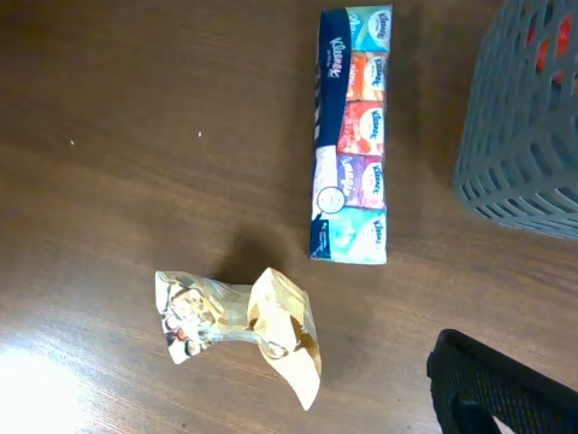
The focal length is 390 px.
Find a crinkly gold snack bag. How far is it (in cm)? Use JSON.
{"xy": [239, 328], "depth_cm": 38.1}
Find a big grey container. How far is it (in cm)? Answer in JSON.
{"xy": [553, 121], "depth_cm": 21.6}
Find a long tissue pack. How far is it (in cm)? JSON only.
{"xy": [351, 133], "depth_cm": 39.1}
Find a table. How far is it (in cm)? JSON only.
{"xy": [88, 144], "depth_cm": 49.4}
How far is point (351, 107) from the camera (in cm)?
39.3
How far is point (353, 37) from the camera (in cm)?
40.2
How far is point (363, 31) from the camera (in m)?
0.40
